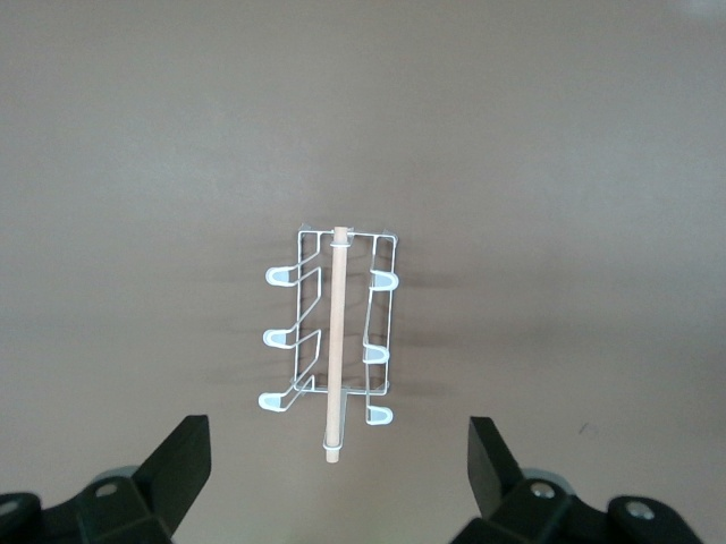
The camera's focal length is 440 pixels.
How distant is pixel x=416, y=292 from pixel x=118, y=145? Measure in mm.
451 millimeters
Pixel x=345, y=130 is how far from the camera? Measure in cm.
58.3 centimeters
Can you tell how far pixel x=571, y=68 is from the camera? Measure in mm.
570 millimeters
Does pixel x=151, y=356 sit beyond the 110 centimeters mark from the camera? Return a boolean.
false
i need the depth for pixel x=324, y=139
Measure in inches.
23.0 inches
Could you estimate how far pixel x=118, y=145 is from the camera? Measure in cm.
58.6 centimeters
